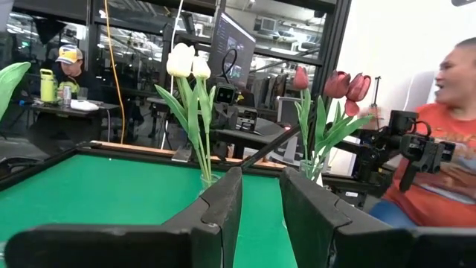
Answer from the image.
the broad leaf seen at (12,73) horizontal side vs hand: left
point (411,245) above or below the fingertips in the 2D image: below
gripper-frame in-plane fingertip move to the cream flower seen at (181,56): 8.9 centimeters left / 4.6 centimeters up
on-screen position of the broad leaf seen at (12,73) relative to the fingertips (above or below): above
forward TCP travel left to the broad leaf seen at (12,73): 11.1 centimeters
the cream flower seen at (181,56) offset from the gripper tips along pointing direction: 23.7 centimeters
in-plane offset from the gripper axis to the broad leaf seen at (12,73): 20.3 centimeters left / 3.7 centimeters up
